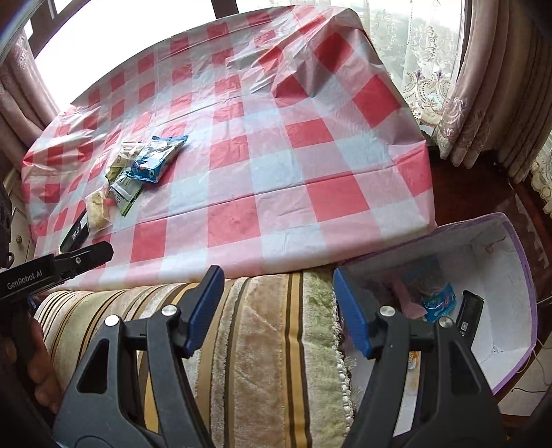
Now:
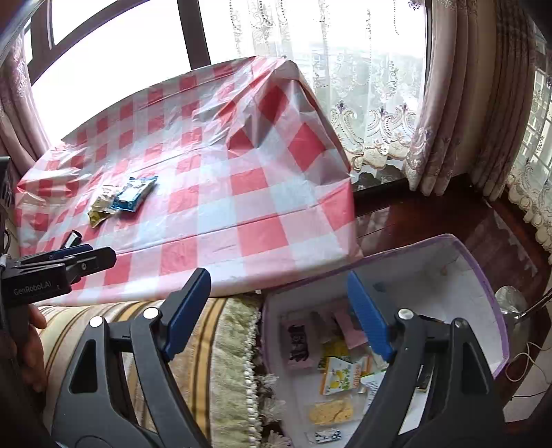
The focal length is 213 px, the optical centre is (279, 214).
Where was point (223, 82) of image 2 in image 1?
[260, 29]
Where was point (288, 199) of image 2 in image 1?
[360, 156]
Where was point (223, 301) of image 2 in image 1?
[299, 277]
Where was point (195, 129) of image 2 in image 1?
[230, 77]
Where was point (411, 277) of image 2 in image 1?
[458, 250]
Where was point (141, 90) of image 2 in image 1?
[162, 41]
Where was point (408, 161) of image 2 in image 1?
[441, 128]
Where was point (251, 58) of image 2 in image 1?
[289, 7]
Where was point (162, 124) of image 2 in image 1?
[189, 73]
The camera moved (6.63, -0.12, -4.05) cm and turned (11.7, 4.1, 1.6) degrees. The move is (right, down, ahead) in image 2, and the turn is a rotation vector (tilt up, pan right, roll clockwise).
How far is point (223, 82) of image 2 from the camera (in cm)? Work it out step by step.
In image 1: (260, 29)
Lens distortion: too large to triangulate
Depth by eye ~ 50.0 cm
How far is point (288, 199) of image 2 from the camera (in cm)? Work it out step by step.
In image 1: (360, 156)
Lens distortion: too large to triangulate
Depth by eye ~ 29.6 cm
